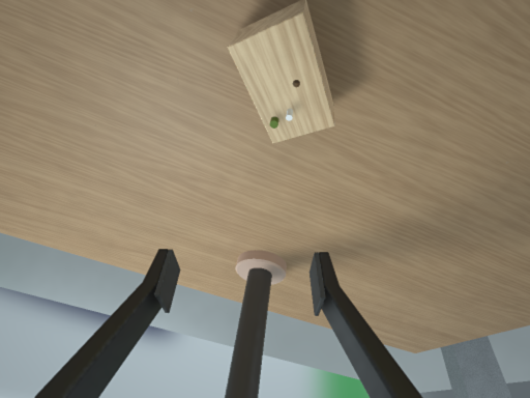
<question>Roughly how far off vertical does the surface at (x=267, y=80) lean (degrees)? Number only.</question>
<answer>90</answer>
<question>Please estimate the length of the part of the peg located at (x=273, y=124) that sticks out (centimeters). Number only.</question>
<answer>0.7</answer>
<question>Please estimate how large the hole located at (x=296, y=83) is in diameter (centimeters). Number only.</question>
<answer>0.6</answer>
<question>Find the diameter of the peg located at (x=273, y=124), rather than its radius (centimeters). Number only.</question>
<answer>0.7</answer>
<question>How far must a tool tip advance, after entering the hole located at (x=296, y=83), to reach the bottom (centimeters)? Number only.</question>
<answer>0.7</answer>
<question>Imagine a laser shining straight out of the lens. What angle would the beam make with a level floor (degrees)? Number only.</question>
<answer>43</answer>
